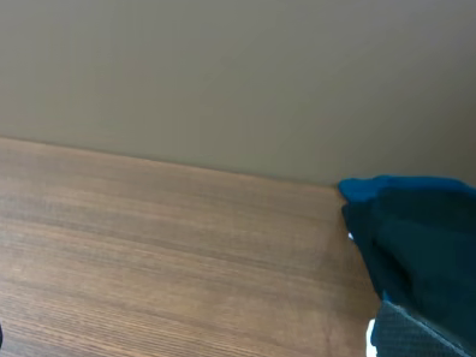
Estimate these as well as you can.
### From the wrist camera view, how far is the black garment at x=472, y=260 from the fingertips?
[A] 31.1 centimeters
[B] 58.9 centimeters
[C] 111.8 centimeters
[A] 31.1 centimeters

